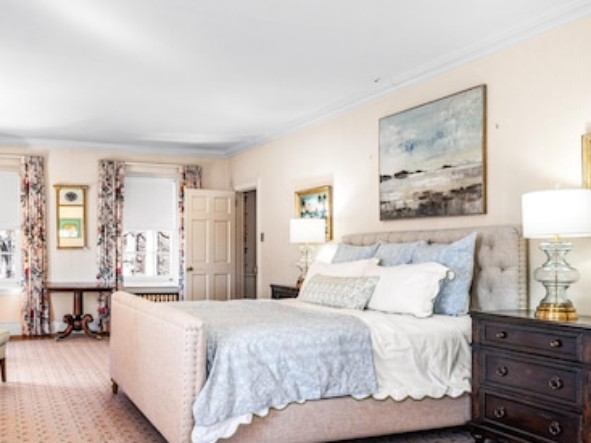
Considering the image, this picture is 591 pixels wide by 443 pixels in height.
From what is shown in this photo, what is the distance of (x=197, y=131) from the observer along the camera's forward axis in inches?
282

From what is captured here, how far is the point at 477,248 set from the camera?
14.0ft

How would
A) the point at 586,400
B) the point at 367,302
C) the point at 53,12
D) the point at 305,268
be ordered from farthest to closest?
the point at 305,268
the point at 367,302
the point at 53,12
the point at 586,400

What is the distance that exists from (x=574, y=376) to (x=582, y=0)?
214cm

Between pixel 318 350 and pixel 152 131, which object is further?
pixel 152 131

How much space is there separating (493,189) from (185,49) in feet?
7.86

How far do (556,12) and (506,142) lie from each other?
0.83m

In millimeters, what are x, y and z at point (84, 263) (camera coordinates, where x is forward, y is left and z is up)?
(7737, 2871, -566)

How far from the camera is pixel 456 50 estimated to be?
4530 millimetres

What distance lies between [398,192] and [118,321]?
8.35 feet

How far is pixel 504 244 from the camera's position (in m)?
4.04

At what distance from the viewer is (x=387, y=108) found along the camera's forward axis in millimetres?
5382

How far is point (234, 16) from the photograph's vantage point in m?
3.77

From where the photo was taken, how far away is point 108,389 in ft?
15.2

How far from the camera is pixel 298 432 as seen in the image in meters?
3.19

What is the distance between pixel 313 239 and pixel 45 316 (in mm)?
3836

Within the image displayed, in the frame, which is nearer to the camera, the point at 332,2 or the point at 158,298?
the point at 332,2

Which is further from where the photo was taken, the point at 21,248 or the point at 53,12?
the point at 21,248

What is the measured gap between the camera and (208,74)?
16.3 feet

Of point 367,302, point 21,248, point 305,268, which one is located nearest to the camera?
point 367,302

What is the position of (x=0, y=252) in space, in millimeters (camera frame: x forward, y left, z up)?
(7348, 3871, -395)

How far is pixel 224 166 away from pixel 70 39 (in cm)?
478

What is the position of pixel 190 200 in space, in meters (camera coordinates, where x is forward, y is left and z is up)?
(7.99, 1.44, 0.29)
